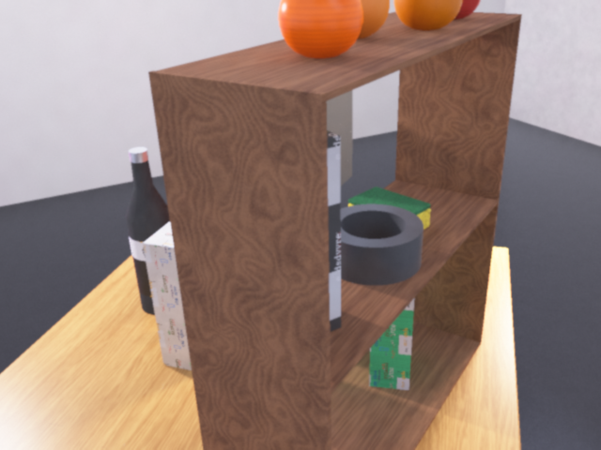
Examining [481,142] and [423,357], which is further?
[423,357]

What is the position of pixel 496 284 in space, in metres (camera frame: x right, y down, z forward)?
(0.377, 0.115, 1.129)

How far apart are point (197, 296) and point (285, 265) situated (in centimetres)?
12.1

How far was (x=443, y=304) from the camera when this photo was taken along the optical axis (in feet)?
3.192

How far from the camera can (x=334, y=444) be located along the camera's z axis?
2.560ft

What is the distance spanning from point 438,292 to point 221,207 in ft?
1.892

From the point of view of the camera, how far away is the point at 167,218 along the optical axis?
102.0 centimetres

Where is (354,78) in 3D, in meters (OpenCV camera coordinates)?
(0.040, -0.108, 0.435)

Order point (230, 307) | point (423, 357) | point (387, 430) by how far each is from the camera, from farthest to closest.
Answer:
point (423, 357)
point (387, 430)
point (230, 307)

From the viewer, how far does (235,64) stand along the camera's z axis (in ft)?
1.630

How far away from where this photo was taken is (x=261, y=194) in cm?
45.7

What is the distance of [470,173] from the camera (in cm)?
85.9

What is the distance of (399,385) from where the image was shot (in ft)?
2.842

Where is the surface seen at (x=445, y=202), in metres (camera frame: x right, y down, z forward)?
(0.210, -0.033, 0.850)

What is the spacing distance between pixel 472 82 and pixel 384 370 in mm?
428

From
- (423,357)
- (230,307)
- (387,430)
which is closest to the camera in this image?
(230,307)

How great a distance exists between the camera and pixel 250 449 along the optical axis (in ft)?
1.979

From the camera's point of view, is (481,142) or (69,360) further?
(69,360)

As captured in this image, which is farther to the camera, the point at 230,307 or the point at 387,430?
the point at 387,430

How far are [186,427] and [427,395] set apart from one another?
0.347 m

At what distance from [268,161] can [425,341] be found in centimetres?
62.5

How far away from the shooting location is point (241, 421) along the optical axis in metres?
0.592

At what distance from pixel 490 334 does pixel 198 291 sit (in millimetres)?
617
